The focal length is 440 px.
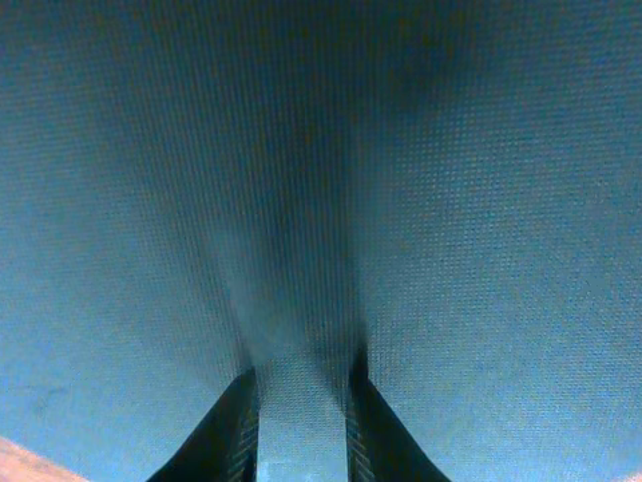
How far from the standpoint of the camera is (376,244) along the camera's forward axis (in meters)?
0.082

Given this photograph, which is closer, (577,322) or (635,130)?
(635,130)

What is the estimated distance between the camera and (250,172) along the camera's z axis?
3.00 inches

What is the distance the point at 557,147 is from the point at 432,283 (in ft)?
0.105

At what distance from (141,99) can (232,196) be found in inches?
0.87

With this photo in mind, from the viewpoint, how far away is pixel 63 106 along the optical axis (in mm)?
71

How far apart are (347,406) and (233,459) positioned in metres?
0.047

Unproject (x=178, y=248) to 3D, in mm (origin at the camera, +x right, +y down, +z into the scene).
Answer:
(-29, 1, 86)

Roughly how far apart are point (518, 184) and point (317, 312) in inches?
1.79

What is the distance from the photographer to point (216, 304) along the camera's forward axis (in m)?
0.093

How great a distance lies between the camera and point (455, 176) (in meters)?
0.074

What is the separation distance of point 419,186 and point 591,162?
27 millimetres

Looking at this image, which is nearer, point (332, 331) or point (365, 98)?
point (365, 98)

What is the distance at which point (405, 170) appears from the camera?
0.243ft

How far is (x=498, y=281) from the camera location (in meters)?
0.085

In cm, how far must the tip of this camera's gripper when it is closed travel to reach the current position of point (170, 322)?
3.3

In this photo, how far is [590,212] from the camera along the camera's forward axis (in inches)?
2.99

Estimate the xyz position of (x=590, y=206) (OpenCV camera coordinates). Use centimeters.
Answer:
(4.6, -0.6, 7.6)

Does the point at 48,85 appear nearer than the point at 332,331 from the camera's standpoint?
Yes

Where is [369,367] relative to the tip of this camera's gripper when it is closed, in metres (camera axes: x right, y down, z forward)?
(0.016, -0.006, 0.005)

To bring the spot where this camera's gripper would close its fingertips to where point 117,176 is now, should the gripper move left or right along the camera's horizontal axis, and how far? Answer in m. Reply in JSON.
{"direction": "left", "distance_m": 0.033}

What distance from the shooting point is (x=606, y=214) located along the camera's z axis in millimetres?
76

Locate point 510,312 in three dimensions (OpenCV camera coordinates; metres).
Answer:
(0.038, 0.014, 0.089)
